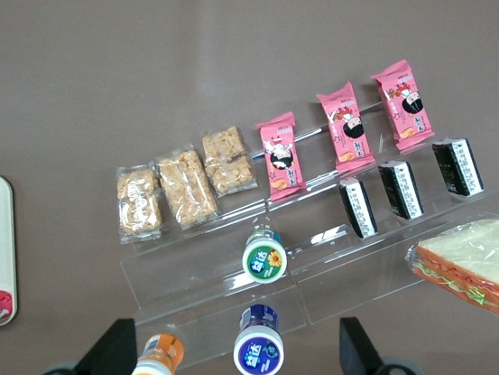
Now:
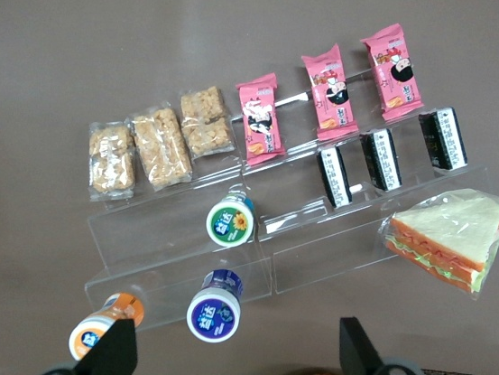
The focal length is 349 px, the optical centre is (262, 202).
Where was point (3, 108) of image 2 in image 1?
[30, 158]
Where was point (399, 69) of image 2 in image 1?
[409, 102]
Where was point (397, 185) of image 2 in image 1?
[419, 214]
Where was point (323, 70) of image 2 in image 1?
[338, 106]
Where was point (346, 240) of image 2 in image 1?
[368, 265]
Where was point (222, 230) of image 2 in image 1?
[258, 268]
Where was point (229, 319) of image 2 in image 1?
[275, 355]
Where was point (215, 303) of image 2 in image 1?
[260, 341]
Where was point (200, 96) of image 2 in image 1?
[221, 136]
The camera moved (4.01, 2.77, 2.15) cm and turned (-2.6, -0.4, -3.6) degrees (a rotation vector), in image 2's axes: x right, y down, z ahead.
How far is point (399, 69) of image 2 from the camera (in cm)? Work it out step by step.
Match in image 1: (409, 102)
Lens distortion: small
With the camera's turn undone = (409, 102) rotated by (2.6, 0.4, 3.6) degrees = (421, 94)
Parallax in y = 94 - 69 = 25 px
Pixels from centre = 94 - 202 = -108 px
Depth = (focal length * move down - pixels from centre * move ahead) / parallax = (349 * 2.77 - (-108) * 2.15) / 25 = (966.73 - (-232.2)) / 25 = 1198.93 / 25 = 48.0 cm
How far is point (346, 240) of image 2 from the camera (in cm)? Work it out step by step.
Match in image 1: (368, 265)
Lens distortion: small
With the camera's turn undone = (368, 265) rotated by (2.6, 0.4, 3.6) degrees = (366, 255)
Parallax in x = 366 - 346 = 20 px
Pixels from centre = 366 - 262 = 104 px
Depth = (focal length * move right - pixels from centre * move ahead) / parallax = (349 * 4.01 - 104 * 2.15) / 20 = (1399.49 - 223.6) / 20 = 1175.89 / 20 = 58.8 cm
